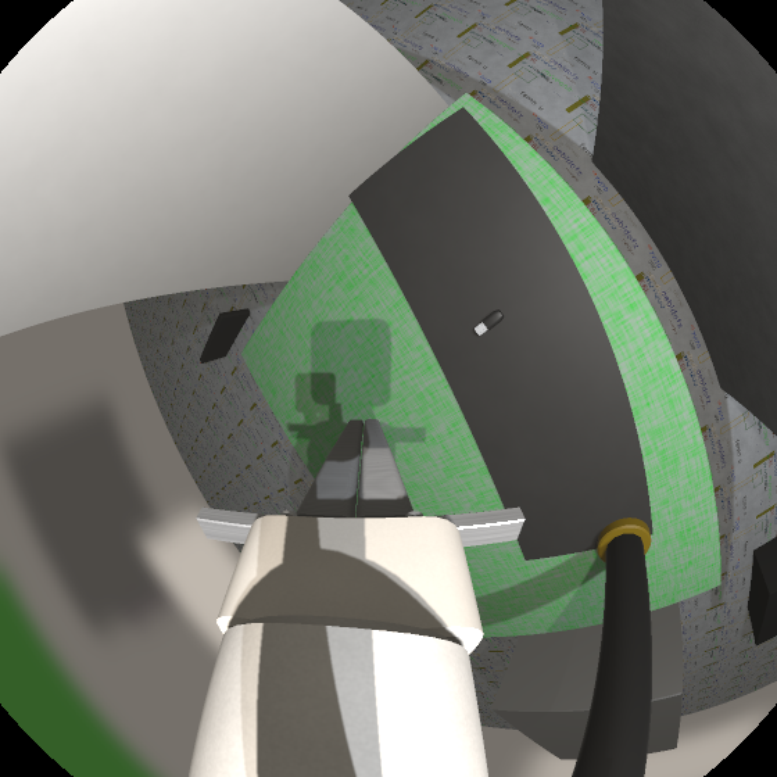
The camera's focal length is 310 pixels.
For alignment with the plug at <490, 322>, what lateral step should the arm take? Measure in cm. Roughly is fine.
Roughly 14 centimetres right.
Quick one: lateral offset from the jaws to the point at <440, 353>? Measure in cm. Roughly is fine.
Estimate: 9 centimetres right.
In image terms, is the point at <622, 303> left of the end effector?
No.
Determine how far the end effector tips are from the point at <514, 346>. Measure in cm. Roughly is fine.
roughly 30 centimetres
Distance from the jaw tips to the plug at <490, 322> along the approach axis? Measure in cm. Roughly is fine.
25 centimetres in the pointing direction.
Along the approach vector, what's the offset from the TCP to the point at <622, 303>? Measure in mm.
Roughly 173 millimetres ahead of the tips.
